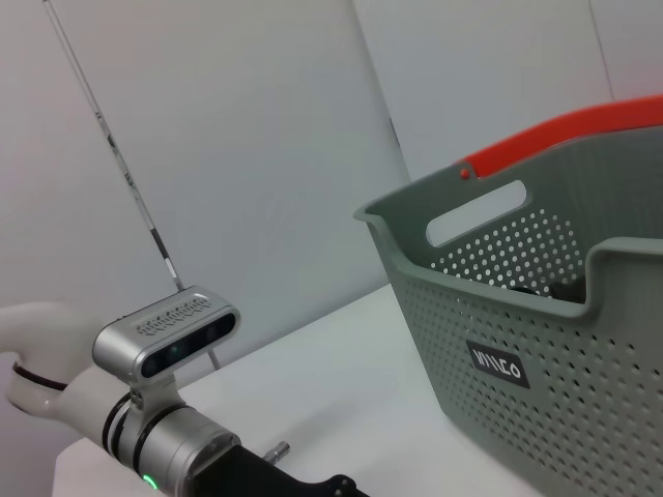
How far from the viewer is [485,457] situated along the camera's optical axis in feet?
1.57

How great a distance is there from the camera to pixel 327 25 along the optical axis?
873 mm

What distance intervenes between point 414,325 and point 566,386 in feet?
0.59

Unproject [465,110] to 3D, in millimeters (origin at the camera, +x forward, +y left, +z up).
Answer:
(768, -156, 173)

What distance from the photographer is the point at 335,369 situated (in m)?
0.73

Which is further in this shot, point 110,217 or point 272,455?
point 110,217

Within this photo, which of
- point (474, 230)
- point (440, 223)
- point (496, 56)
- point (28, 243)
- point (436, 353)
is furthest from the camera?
point (440, 223)

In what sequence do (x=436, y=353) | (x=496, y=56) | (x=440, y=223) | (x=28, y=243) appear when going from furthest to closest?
1. (x=440, y=223)
2. (x=28, y=243)
3. (x=496, y=56)
4. (x=436, y=353)

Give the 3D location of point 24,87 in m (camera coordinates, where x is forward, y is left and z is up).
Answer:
(0.763, 0.377, 0.198)

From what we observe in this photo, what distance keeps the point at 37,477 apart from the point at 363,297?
0.50 metres

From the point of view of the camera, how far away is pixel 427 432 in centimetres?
53.9

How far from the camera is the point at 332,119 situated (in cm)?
89.8

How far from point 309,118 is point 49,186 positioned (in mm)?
351

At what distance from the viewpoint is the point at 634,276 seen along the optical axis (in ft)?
0.82

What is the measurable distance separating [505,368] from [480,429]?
0.10m

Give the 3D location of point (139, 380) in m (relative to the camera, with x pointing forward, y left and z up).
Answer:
(0.407, 0.128, -0.083)

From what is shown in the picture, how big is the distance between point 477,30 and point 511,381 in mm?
453

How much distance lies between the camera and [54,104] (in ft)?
2.55

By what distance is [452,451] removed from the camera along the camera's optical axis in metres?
0.50

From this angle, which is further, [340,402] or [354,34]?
[354,34]

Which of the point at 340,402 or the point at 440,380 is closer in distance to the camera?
the point at 440,380

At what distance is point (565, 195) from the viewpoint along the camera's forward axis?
595 millimetres

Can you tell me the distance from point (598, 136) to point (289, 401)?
1.358 feet
